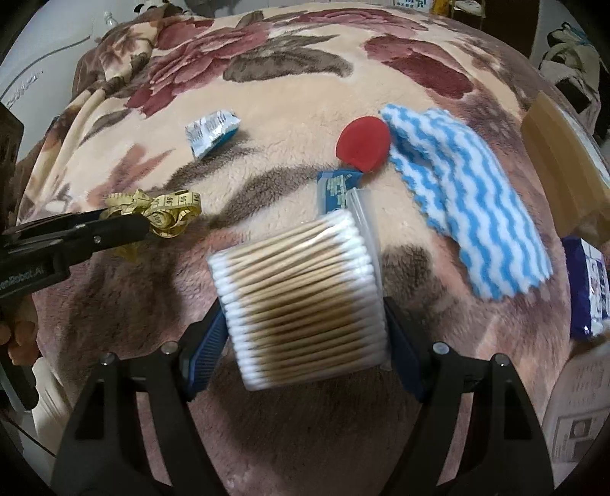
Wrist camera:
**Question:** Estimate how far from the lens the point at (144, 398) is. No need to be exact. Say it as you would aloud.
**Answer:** Five inches

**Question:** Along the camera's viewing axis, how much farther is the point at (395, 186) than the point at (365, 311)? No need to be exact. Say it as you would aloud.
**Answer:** Three inches

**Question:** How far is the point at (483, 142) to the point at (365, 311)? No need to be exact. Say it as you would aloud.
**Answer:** Six inches

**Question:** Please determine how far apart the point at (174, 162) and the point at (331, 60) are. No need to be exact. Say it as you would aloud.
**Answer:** Ten inches

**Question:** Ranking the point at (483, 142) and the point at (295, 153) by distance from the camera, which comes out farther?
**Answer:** The point at (295, 153)

